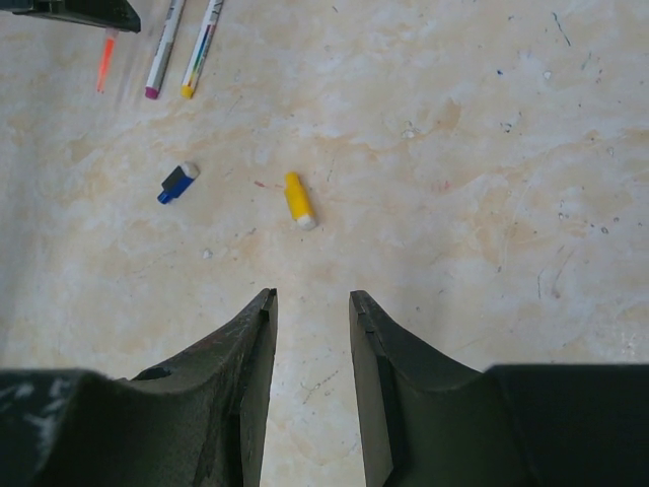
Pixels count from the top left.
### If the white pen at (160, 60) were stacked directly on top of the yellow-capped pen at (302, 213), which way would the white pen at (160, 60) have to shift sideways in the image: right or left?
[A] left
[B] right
[B]

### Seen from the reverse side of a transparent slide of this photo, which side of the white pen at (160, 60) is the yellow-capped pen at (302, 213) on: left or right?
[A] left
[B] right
[A]

